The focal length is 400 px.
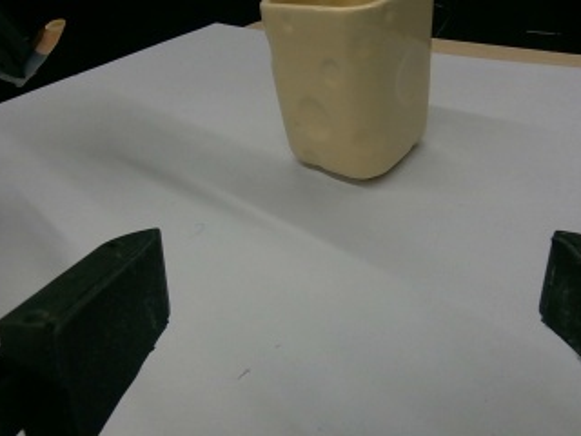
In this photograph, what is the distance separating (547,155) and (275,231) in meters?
0.19

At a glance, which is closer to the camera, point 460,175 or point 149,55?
point 460,175

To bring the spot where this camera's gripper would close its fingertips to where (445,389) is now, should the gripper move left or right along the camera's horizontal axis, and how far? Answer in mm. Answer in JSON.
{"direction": "right", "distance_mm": 46}

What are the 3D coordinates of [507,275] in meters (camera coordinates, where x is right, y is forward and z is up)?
(0.108, 0.189, -0.029)

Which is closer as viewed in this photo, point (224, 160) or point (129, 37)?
point (224, 160)

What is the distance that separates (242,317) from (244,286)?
2.0 centimetres

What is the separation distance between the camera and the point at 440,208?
0.23m

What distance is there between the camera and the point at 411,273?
0.20 meters

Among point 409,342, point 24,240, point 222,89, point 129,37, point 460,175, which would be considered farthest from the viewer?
point 129,37

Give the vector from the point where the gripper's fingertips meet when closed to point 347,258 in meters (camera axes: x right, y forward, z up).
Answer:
(0.016, 0.106, -0.016)

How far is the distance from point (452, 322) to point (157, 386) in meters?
0.14

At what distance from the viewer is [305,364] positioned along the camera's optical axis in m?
0.18

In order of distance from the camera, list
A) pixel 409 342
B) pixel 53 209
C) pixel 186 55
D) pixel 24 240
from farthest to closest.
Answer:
pixel 186 55, pixel 53 209, pixel 24 240, pixel 409 342

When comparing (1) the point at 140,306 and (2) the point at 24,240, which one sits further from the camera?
(2) the point at 24,240

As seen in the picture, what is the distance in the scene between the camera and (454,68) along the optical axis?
383mm

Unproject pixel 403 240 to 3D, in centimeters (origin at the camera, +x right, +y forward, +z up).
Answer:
(6.5, 22.0, -1.3)

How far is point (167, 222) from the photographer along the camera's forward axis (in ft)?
0.90

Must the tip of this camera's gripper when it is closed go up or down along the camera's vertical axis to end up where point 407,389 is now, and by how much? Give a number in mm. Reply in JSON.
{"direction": "down", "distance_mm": 64}

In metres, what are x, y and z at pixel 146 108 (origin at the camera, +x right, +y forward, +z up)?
(-0.154, 0.435, 0.119)

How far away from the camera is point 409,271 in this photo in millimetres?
203

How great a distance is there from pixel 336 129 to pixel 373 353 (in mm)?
132

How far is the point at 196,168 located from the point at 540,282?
0.25m

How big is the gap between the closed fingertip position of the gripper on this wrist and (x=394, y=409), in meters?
0.09

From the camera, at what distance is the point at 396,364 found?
6.59 inches

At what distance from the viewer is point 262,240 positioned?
0.793 feet

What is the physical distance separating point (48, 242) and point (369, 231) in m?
0.22

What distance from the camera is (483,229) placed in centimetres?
21.5
